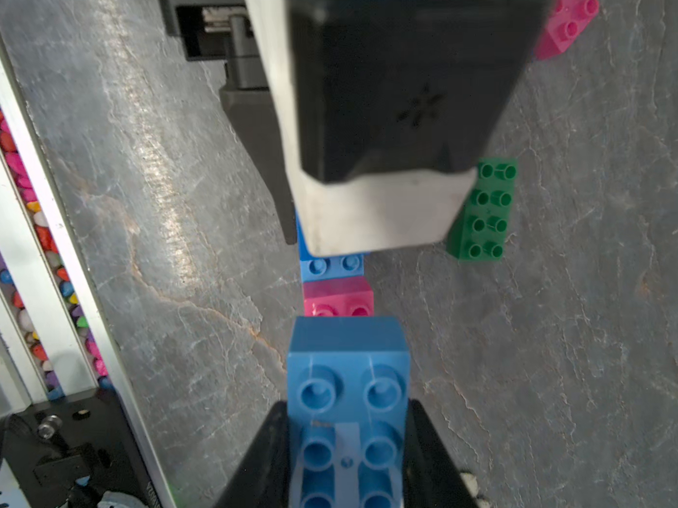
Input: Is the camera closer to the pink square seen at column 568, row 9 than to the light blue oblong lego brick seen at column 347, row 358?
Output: no
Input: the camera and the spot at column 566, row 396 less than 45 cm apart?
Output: yes
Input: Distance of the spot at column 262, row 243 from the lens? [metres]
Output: ~0.212 m
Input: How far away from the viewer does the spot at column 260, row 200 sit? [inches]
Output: ~8.0 in
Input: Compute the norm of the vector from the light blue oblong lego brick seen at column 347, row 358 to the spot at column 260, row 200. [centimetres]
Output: ~14.3 cm
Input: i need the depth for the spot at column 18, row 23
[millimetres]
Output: ~163 mm
